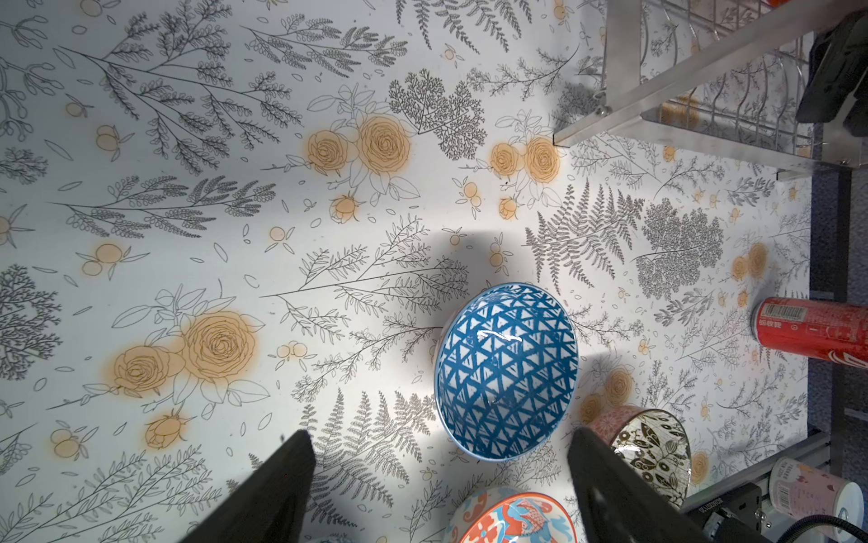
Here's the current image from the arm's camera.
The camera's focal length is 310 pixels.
How far must the arm move sideways so the gripper is aligned with the round blue triangle-patterned bowl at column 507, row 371? Answer in centimeters. -> 6.0 cm right, roughly.
I need the approach-axis distance from the fingertips to the round blue triangle-patterned bowl. Answer in centimeters. -> About 13.5 cm.
